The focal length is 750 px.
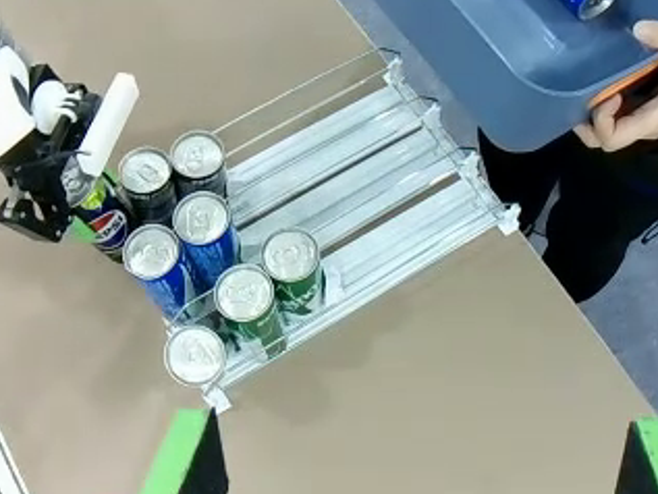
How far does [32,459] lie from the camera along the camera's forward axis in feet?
2.374

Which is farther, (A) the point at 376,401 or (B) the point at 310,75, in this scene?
(B) the point at 310,75

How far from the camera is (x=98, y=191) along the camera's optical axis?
2.109 ft

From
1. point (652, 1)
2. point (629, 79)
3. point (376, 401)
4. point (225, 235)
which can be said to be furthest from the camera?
point (376, 401)

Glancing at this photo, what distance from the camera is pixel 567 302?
0.761m

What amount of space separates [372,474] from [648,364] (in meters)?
1.183

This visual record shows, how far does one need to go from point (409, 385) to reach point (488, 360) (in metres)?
0.085

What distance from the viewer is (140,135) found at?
0.861 metres

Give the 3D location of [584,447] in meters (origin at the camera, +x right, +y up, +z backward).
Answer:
(0.255, -0.206, -0.707)

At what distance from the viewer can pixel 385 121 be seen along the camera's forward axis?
2.788ft

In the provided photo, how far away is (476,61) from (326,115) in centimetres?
34.3

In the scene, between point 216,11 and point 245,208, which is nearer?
point 245,208

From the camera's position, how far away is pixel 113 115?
20.52 inches

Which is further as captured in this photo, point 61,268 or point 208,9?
point 208,9

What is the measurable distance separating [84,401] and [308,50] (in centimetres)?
48.7

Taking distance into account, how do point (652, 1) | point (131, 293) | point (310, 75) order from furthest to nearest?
1. point (310, 75)
2. point (131, 293)
3. point (652, 1)

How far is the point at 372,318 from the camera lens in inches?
30.16

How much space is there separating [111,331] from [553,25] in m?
0.540

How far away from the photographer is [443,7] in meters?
0.534

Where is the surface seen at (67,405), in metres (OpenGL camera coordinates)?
(-0.278, -0.167, -0.745)

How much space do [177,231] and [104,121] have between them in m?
0.161

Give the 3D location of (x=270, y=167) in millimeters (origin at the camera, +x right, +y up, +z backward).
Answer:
(-66, 89, -833)

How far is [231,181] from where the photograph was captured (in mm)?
826
